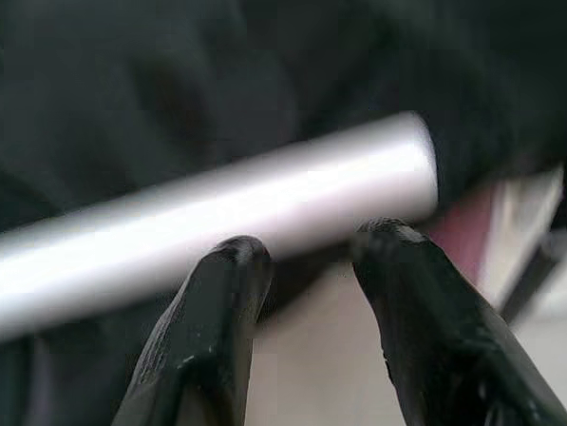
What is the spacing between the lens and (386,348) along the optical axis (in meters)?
0.08

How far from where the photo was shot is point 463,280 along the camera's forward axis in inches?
2.64

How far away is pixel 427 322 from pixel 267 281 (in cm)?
4.3

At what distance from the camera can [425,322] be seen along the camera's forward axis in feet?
0.21

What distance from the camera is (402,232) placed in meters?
0.09

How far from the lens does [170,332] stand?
62mm

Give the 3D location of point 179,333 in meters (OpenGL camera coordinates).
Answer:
(-0.017, -0.019, -0.062)

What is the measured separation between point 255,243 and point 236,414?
38 millimetres

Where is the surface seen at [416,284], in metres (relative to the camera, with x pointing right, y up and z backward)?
(0.023, -0.013, -0.068)

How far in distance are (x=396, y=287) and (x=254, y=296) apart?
0.03 meters

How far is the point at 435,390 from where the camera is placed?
0.06 meters

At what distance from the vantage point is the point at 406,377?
70 mm

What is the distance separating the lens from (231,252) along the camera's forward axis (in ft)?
0.27

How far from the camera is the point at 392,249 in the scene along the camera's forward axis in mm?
80

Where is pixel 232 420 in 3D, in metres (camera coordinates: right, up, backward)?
(-0.009, -0.035, -0.065)
